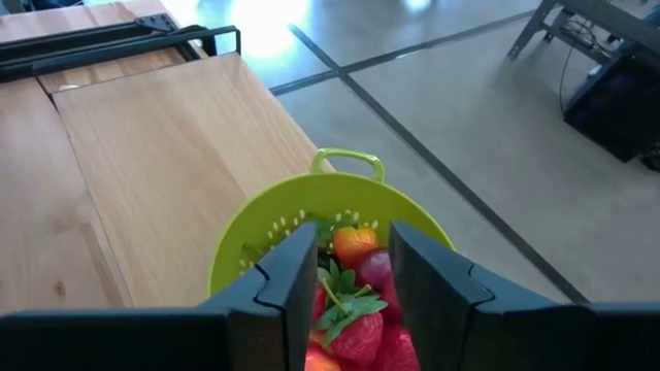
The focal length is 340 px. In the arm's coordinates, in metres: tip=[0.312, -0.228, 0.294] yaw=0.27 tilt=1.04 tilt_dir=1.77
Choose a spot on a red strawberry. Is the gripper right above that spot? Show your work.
Red strawberry: pixel (354, 345)
Spot straight below the gripper: (322, 324)
Error right in the picture ≈ 0.015 m
Error up in the picture ≈ -0.012 m
Picture right, in the arm's axes = (cos(yaw), sin(yaw)) = (cos(0.27), sin(0.27)) = (0.964, 0.267)
Picture up, in the arm's axes = (-sin(yaw), cos(yaw)) = (-0.267, 0.964)
Move = error right · picture right + error up · picture up = 0.015 · (0.964, 0.267) + (-0.012) · (-0.267, 0.964) = (0.018, -0.008) m
New position = tip + move = (0.312, -0.228) + (0.018, -0.008) = (0.330, -0.236) m
Distance to move = √(0.018² + (-0.008)²) = 0.01970 m
Lined up (within 0.02 m)? 0.01970 < 0.02, so yes
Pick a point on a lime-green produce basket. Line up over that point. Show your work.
Lime-green produce basket: pixel (324, 194)
Spot straight below the gripper: (322, 324)
Error right in the picture ≈ 0.000 m
Error up in the picture ≈ 0.091 m
Picture right, in the arm's axes = (cos(yaw), sin(yaw)) = (cos(0.27), sin(0.27)) = (0.964, 0.267)
Picture up, in the arm's axes = (-sin(yaw), cos(yaw)) = (-0.267, 0.964)
Move = error right · picture right + error up · picture up = 0.000 · (0.964, 0.267) + 0.091 · (-0.267, 0.964) = (-0.024, 0.088) m
New position = tip + move = (0.312, -0.228) + (-0.024, 0.088) = (0.288, -0.140) m
Distance to move = √((-0.024)² + 0.088²) = 0.091 m
Lined up already (within 0.02 m)? 0.091 ≥ 0.02, so no
